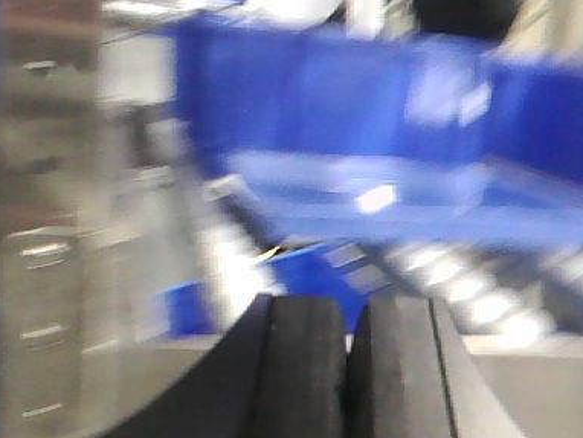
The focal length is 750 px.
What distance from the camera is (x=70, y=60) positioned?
1.114 feet

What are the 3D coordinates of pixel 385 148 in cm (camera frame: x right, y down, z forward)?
(10.9, -8.2, 87.2)

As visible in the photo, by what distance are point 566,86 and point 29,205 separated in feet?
2.417

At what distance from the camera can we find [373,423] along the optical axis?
0.087 metres

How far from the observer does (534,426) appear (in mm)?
367

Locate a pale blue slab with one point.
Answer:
(397, 191)

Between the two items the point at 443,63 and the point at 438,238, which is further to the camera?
the point at 443,63

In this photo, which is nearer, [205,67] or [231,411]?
[231,411]

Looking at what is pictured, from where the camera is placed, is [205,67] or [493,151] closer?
[205,67]

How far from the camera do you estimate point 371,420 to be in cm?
8.8

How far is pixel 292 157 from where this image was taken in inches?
32.94

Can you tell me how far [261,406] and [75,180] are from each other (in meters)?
0.293

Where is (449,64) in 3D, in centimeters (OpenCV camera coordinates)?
(18.5, -18.1, 86.9)

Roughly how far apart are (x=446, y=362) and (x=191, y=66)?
73.0cm

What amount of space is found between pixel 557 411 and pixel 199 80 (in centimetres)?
53.4

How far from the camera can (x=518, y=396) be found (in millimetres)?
363

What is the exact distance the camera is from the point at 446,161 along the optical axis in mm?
904

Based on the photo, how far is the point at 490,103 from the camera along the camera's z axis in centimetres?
98.4
